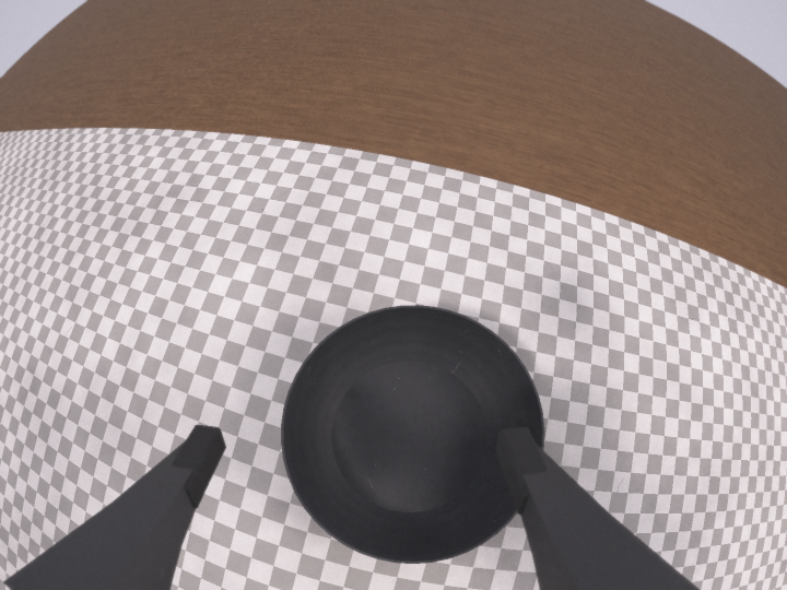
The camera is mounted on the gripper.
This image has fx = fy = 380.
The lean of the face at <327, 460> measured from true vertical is 45°.
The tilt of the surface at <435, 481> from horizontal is 0°.
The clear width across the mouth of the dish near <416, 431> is 10.4 centimetres.
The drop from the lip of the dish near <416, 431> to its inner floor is 3.1 centimetres.
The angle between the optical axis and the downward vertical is 24°.
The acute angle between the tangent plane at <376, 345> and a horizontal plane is 53°.
